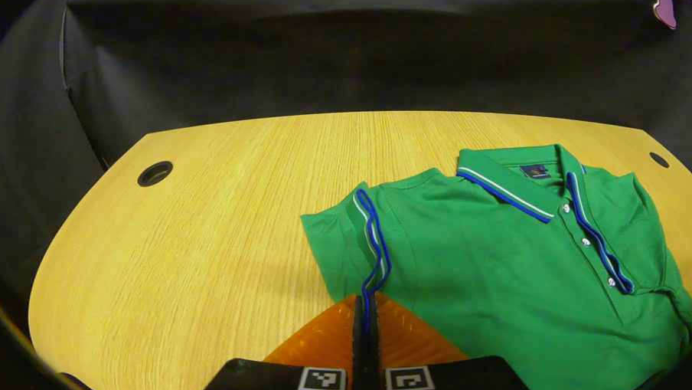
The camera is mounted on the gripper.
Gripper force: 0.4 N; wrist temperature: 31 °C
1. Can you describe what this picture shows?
A gripper with orange fingers is at the trimmed sleeve edge of a green polo shirt lying on a light wooden table, with dark material behind it.
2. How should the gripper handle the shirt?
Pinch the fabric gently by its edge and move it slowly so it doesn't bunch up or slip.
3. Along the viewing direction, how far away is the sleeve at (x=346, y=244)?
about 0.182 meters
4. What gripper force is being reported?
0.4 N
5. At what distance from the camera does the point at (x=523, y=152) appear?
about 0.219 meters
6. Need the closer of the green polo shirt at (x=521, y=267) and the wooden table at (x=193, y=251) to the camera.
the green polo shirt
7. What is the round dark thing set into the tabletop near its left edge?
A cable hole grommet
